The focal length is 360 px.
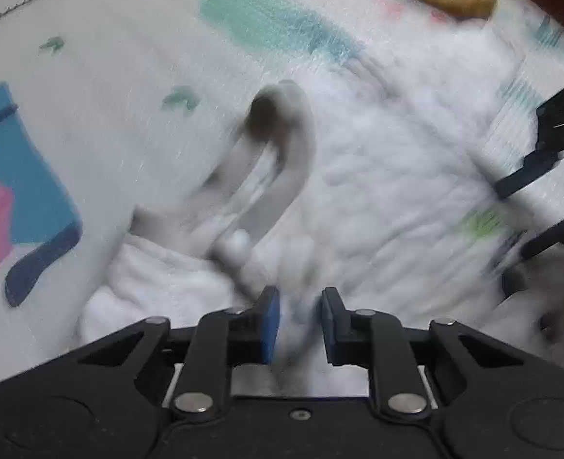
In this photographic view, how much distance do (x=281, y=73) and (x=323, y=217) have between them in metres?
0.136

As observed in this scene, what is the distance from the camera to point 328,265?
7.34 inches

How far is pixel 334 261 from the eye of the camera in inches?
7.43

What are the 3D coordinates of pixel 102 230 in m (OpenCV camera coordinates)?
(-0.100, 0.001, 0.185)

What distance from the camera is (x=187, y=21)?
0.281 meters

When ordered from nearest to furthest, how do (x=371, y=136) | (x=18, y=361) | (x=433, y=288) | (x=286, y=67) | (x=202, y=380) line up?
(x=202, y=380) < (x=18, y=361) < (x=433, y=288) < (x=371, y=136) < (x=286, y=67)

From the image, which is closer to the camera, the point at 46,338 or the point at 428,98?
the point at 46,338

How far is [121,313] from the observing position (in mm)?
143

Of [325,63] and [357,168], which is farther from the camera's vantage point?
[325,63]

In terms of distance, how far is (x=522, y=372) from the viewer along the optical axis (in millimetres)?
61

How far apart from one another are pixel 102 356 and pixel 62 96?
0.227 metres

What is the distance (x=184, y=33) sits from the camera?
27.3 centimetres

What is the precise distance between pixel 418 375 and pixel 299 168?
15.5 centimetres

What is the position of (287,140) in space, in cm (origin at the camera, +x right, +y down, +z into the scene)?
(0.3, -5.2, 20.9)

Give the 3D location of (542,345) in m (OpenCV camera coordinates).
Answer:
(0.166, 0.078, 0.180)

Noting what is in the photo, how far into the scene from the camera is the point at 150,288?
0.154 m

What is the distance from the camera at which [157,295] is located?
0.506ft

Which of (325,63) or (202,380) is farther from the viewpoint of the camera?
(325,63)

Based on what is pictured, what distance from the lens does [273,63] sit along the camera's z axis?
271 millimetres

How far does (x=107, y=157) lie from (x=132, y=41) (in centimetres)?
12.6

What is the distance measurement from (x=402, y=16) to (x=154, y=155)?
1.109 feet

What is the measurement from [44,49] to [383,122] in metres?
0.296

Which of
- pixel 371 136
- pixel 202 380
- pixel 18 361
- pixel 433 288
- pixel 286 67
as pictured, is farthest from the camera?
pixel 286 67
